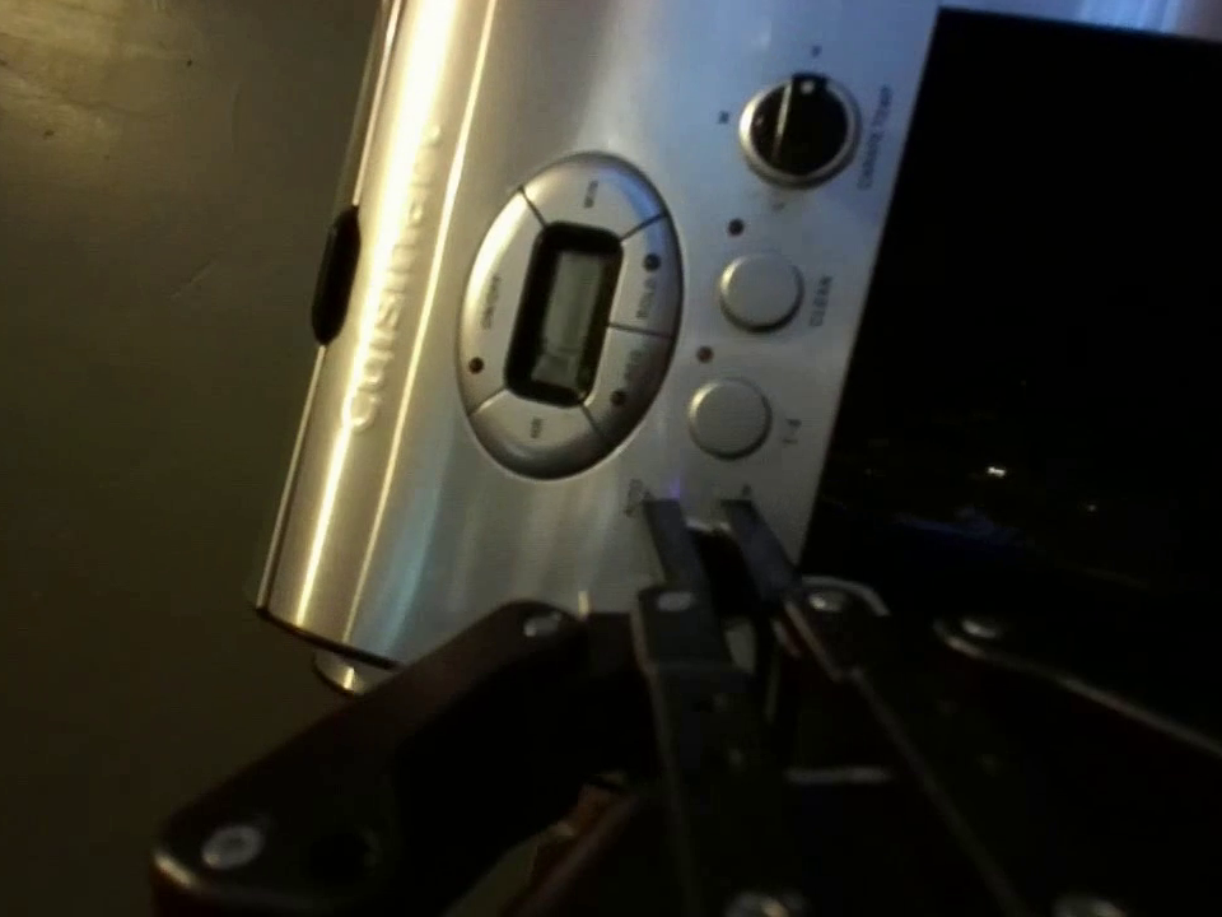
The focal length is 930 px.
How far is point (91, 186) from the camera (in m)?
0.502
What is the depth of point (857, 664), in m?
0.107
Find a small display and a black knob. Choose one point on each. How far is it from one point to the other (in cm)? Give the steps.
Small display: at (573, 315), depth ≈ 18.2 cm
Black knob: at (800, 127), depth ≈ 16.7 cm
Gap in the image plane ≈ 5.1 cm
Depth gap = 18.2 − 16.7 = 1.5 cm
Total distance = √(gap in the image plane² + depth gap²) = √(5.1² + 1.5²) = 5.3 cm
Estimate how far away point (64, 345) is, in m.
0.496
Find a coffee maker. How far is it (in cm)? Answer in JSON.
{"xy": [455, 508], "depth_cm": 18.4}
